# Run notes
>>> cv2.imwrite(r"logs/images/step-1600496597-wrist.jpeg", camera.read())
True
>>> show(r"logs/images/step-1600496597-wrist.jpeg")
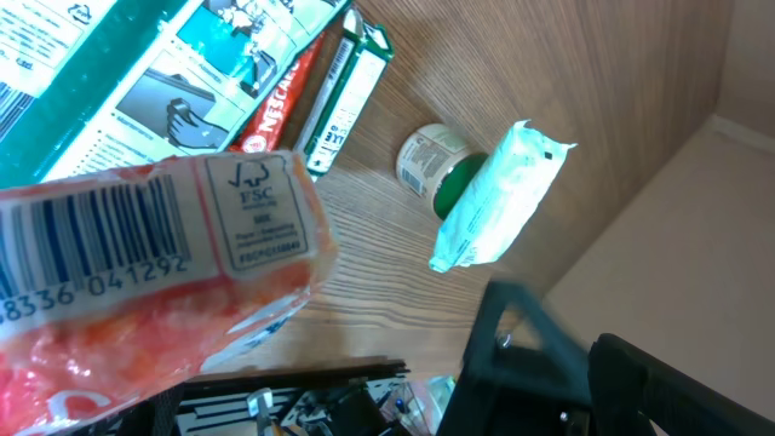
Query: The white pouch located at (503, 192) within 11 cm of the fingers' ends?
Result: No
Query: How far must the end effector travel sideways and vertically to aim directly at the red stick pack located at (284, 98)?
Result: Left: 6 cm; up: 3 cm
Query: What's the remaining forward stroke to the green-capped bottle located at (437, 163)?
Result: 23 cm
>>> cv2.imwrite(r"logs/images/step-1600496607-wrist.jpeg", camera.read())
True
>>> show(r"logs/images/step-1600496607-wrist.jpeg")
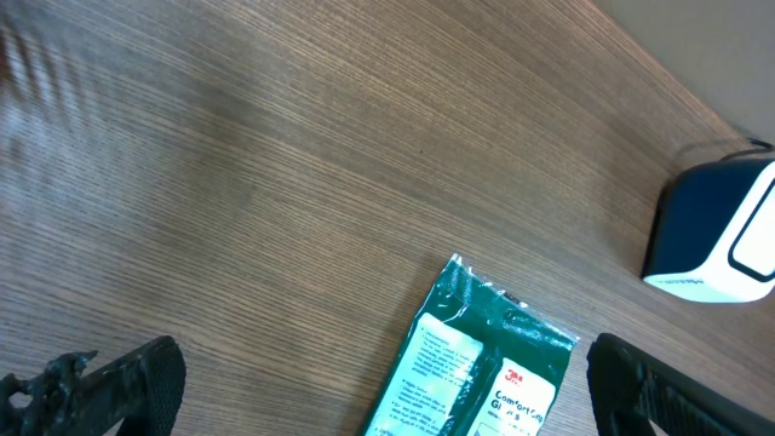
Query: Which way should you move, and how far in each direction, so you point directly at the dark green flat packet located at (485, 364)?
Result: Right: 7 cm; down: 14 cm
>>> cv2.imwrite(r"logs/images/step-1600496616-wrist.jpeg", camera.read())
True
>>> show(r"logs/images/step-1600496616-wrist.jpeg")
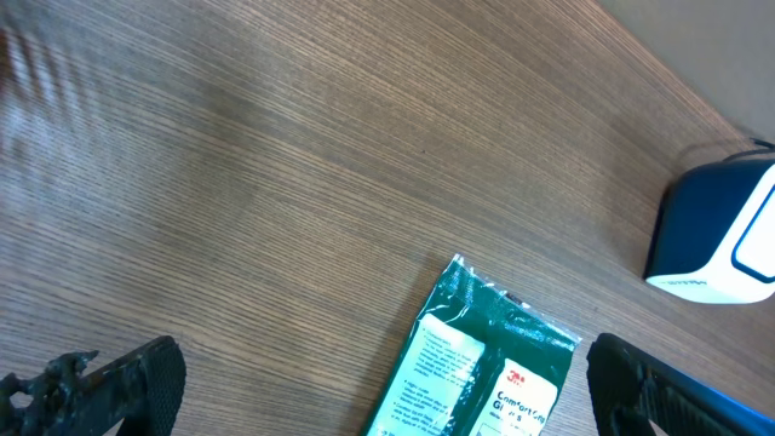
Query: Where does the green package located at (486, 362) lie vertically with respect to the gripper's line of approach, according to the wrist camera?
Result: Down: 14 cm
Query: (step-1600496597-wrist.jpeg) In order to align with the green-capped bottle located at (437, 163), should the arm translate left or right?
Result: Right
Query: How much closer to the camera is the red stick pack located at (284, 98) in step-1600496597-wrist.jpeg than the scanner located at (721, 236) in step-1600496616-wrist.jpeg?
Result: 6 cm
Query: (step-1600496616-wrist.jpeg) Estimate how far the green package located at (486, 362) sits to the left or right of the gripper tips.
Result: Right: 7 cm
